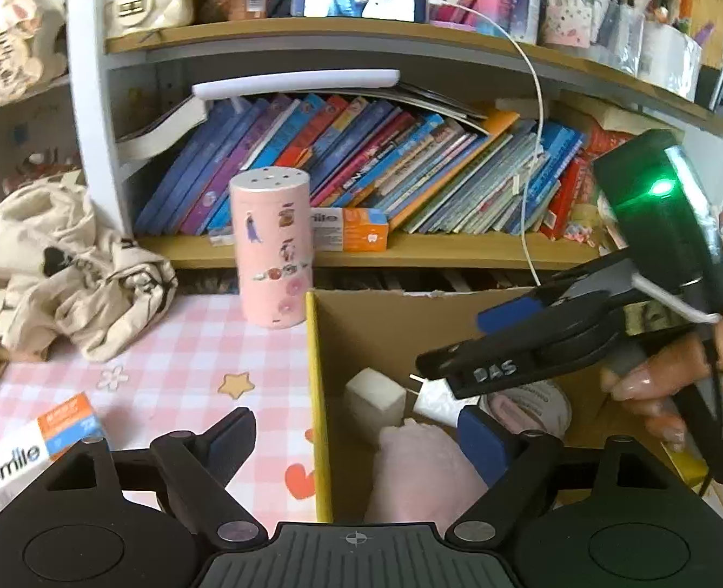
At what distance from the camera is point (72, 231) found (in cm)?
38.2

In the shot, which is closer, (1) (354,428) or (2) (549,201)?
(1) (354,428)

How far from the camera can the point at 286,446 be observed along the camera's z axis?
32.7 centimetres

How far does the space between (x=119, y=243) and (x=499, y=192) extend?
53.1cm

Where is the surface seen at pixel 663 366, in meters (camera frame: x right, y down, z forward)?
(0.135, 0.030, 0.141)

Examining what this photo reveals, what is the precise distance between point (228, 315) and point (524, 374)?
1.265ft

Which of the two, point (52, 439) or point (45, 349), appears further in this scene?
point (45, 349)

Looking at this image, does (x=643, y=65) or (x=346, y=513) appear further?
(x=643, y=65)

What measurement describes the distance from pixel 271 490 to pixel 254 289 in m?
0.218

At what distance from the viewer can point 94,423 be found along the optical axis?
0.898ft

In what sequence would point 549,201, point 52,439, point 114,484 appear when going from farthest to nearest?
1. point 549,201
2. point 52,439
3. point 114,484

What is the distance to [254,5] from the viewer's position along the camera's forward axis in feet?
1.155

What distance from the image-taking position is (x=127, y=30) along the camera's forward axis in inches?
13.00

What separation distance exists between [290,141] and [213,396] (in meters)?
0.335

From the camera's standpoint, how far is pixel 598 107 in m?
0.509

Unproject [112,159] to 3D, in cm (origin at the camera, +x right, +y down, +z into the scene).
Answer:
(-29.8, -16.6, 40.1)

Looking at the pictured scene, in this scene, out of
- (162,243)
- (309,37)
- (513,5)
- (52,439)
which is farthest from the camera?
(162,243)

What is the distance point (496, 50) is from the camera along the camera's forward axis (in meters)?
0.413

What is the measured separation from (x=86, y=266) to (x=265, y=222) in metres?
0.236

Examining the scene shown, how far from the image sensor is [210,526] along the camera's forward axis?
58mm

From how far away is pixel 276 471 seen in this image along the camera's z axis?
0.304m

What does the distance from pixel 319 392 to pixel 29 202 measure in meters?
0.461

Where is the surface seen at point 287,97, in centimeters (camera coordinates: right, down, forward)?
(-9.4, -25.4, 47.2)
